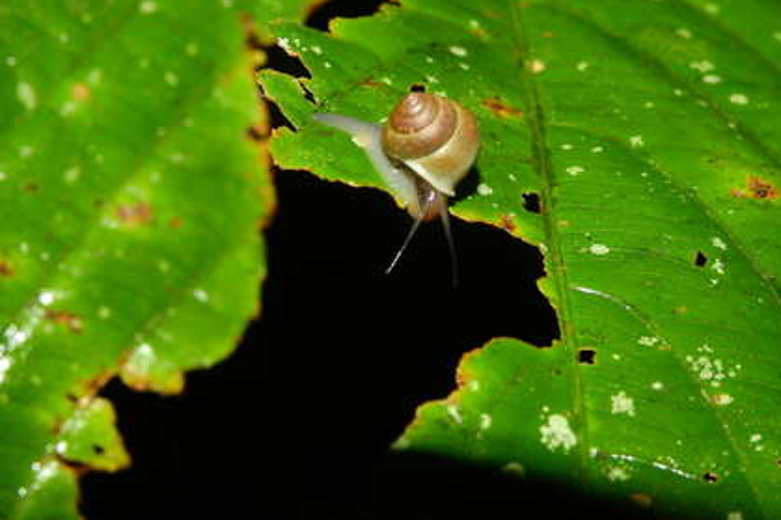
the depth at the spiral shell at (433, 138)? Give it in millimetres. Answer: 147 millimetres
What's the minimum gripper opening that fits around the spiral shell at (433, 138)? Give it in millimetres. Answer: 12 millimetres
